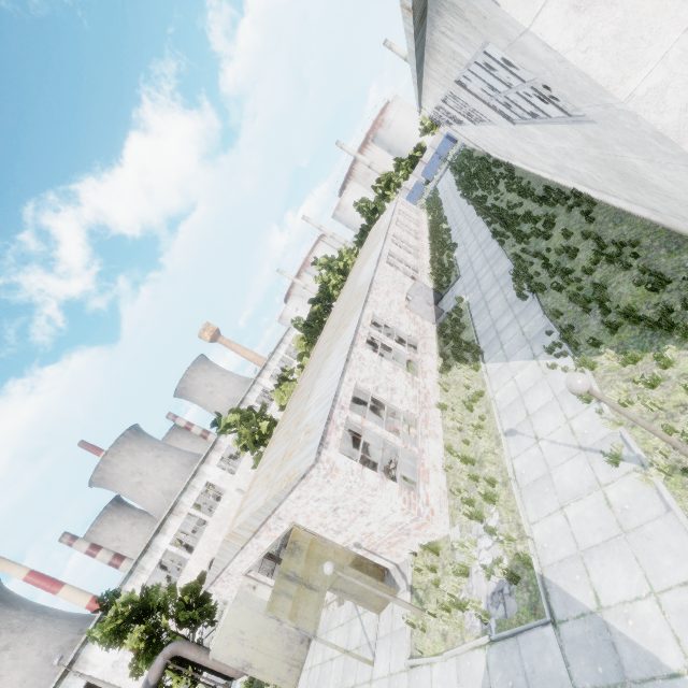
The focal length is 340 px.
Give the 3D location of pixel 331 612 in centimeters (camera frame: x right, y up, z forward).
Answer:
(-54, -1165, 1495)

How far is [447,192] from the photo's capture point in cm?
4359

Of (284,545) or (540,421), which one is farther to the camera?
(284,545)

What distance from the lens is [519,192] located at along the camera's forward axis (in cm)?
2014

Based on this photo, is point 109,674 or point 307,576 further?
point 109,674

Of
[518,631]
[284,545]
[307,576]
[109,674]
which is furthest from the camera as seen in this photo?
[109,674]

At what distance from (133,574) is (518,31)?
44.1 metres

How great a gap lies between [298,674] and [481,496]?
39.3 feet

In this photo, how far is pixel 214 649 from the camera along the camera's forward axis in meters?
13.7

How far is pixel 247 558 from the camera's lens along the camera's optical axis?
47.2 ft

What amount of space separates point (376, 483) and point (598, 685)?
615 cm

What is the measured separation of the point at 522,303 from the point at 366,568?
1184cm

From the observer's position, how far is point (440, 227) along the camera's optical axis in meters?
36.7

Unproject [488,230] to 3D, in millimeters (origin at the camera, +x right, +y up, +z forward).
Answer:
(9214, 7227, 21922)

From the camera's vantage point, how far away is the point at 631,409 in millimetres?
7680

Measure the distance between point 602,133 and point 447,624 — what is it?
1098cm

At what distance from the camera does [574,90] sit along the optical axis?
457cm

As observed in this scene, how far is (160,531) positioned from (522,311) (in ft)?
132

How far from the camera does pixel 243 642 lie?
14172 mm

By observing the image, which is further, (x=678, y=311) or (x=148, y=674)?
(x=148, y=674)

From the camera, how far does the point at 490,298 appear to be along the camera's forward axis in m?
16.9

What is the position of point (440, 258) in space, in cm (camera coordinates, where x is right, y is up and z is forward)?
(802, 713, 2869)

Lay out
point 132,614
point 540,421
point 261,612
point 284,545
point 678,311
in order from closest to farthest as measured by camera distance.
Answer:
1. point 678,311
2. point 540,421
3. point 261,612
4. point 132,614
5. point 284,545
